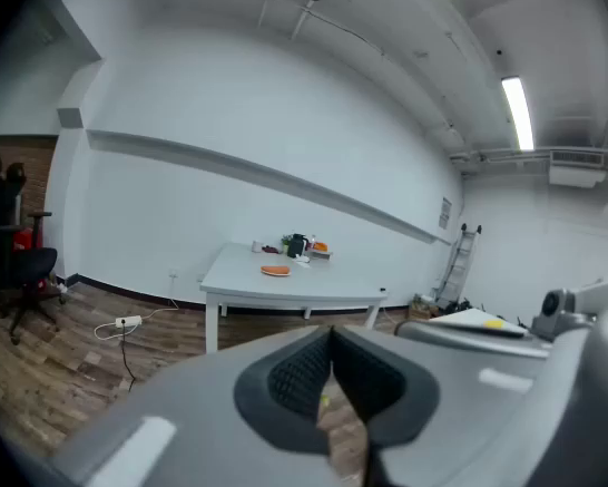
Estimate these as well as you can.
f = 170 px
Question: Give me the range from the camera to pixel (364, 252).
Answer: It's 2.071 meters away.

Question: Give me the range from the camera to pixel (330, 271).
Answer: It's 1.302 meters away.

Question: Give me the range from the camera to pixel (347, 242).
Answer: It's 1.953 meters away.

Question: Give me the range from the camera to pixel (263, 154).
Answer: It's 1.320 meters away.

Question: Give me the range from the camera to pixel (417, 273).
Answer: It's 2.601 meters away.

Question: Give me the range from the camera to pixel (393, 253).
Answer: It's 2.270 meters away.

